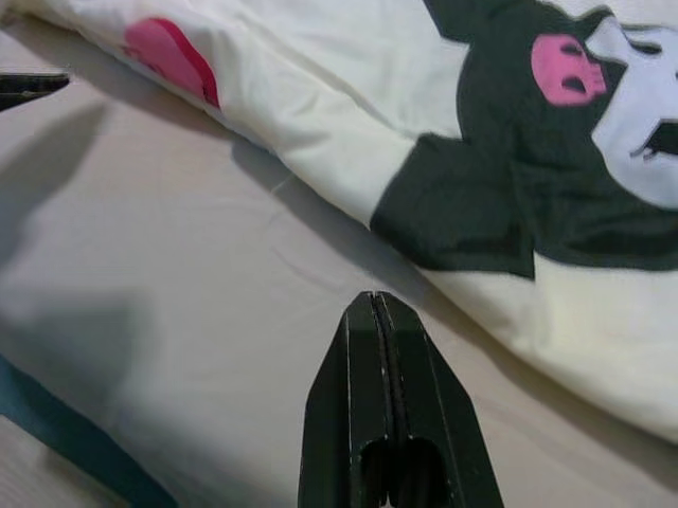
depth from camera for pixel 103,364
Maybe 18.1 cm.
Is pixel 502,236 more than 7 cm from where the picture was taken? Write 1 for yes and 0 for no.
1
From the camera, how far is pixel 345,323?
It's roughly 9.0 cm from the lens.
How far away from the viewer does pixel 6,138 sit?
Approximately 23.3 cm.
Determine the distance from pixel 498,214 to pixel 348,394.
roughly 12.2 cm
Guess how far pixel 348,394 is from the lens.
Approximately 7.1 cm.
